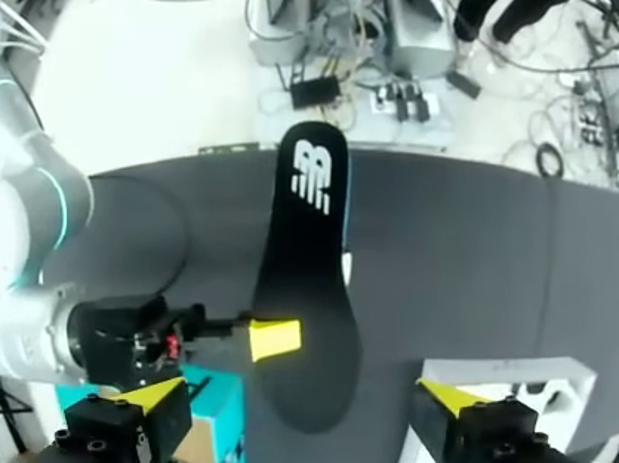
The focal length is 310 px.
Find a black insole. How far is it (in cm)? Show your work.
Pixel: (308, 383)
Edge pixels: (258, 279), (342, 275)
Size in the image = √((342 - 258)² + (279 - 275)²) = 84 px
Real size ≈ 6.3 cm
Depth = focal length · real size / size in the image = 310 · 6.3 / 84 = 23.2 cm
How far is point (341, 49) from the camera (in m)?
1.030
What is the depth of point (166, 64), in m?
1.261
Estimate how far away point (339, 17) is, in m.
0.875
